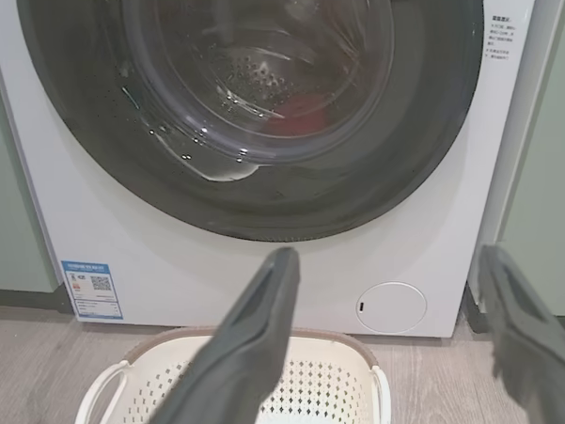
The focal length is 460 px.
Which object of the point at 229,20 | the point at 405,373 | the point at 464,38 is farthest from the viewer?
the point at 405,373

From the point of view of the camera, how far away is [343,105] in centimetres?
59.4

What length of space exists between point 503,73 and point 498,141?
9.1 centimetres

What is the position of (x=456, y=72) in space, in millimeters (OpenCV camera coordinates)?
(193, -159, 495)

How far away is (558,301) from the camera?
2.293 ft

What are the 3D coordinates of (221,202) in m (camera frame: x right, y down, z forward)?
(-0.076, -0.013, 0.640)

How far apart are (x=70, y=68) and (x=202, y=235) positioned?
266mm

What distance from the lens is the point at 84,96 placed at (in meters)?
0.595

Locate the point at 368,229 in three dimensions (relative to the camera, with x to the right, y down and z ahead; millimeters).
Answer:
(122, 26, 670)

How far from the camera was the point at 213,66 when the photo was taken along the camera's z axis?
2.013 feet

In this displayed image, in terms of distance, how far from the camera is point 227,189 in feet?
2.071

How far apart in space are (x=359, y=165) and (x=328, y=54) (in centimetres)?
14.2

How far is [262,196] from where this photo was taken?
625 mm

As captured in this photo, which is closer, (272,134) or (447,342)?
(272,134)

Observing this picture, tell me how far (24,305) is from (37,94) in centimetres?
41.6

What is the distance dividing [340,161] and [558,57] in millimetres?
301

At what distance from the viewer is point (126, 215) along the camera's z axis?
0.715m

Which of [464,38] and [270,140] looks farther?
[270,140]

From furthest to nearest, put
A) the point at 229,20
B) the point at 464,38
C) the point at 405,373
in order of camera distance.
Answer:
the point at 405,373
the point at 229,20
the point at 464,38

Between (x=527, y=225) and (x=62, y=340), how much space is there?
0.783 m

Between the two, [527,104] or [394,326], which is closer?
[527,104]

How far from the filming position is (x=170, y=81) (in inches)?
24.73

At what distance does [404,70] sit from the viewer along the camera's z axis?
524mm
